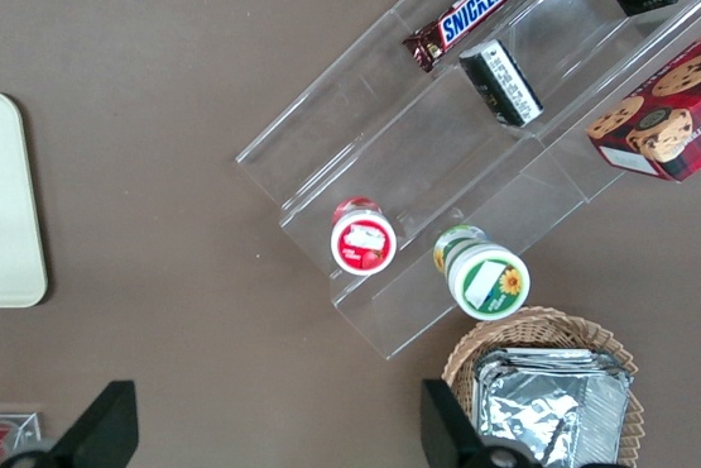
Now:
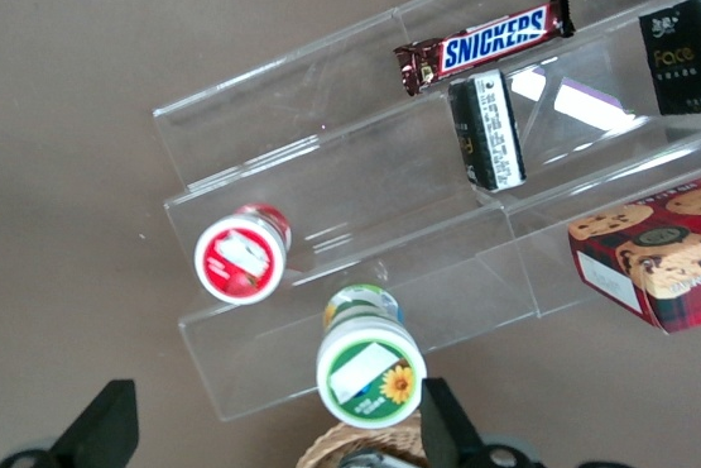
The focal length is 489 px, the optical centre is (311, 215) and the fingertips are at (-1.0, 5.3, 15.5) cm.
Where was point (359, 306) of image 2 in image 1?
[461, 242]
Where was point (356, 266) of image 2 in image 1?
[440, 217]
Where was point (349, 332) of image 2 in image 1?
[465, 261]
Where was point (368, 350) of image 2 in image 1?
[483, 267]
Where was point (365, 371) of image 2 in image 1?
[486, 281]
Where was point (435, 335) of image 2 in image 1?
[517, 243]
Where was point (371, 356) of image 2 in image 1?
[487, 270]
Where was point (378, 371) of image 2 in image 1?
[494, 278]
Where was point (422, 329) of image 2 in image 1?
[507, 242]
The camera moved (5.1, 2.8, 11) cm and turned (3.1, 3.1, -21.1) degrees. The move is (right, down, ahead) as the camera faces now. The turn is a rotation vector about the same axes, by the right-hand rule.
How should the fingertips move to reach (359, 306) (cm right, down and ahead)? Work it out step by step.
Same point in image 1: (461, 242)
Lens distortion: small
With the camera's turn undone = (461, 242) rotated by (-3.1, -3.1, 21.1) degrees = (410, 315)
Disparity in x = 410 - 359 = 51 px
Pixels from centre = 410 - 311 = 99 px
Depth = (focal length * move right - pixels from centre * move ahead) / disparity = (489 * 5.1 - 99 * 11) / 51 = (2493.9 - 1089) / 51 = 1404.9 / 51 = 27.5 cm
Right of the camera = (x - centre x) * depth / focal length = (359 - 311) * 27.5 / 489 = 2.7 cm
Down from the camera = (y - centre y) * depth / focal length = (306 - 215) * 27.5 / 489 = 5.1 cm
Offset = (right, down, depth) - fingertips = (2.7, 5.1, 27.5) - (-1.0, 5.3, 15.5) = (3.7, -0.2, 12.0) cm
Between the fingers? no
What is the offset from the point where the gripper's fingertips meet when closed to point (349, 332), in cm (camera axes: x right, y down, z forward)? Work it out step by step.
Same point in image 1: (465, 261)
Lens distortion: small
With the camera's turn undone = (465, 261) rotated by (-3.1, -3.1, 21.1) degrees = (407, 334)
Disparity in x = 407 - 349 = 58 px
Pixels from centre = 407 - 311 = 96 px
Depth = (focal length * move right - pixels from centre * move ahead) / disparity = (489 * 5.1 - 96 * 11) / 58 = (2493.9 - 1056) / 58 = 1437.9 / 58 = 24.8 cm
Right of the camera = (x - centre x) * depth / focal length = (349 - 311) * 24.8 / 489 = 1.9 cm
Down from the camera = (y - centre y) * depth / focal length = (332 - 215) * 24.8 / 489 = 5.9 cm
Offset = (right, down, depth) - fingertips = (1.9, 5.9, 24.8) - (-1.0, 5.3, 15.5) = (2.9, 0.6, 9.3) cm
Between the fingers? no
